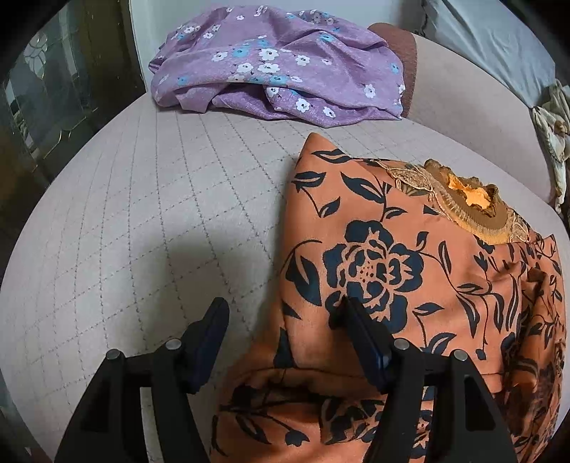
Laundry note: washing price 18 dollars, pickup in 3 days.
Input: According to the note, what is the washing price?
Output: 18 dollars
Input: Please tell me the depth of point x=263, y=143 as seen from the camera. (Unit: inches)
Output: 9.0 in
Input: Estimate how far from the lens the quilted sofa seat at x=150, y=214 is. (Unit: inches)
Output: 6.7 in
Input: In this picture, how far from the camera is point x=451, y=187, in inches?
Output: 7.8 in
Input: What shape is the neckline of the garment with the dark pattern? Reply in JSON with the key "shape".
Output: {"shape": "rounded"}
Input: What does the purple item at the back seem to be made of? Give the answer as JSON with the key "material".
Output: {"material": "fabric"}
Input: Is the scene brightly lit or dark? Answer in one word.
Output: Bright
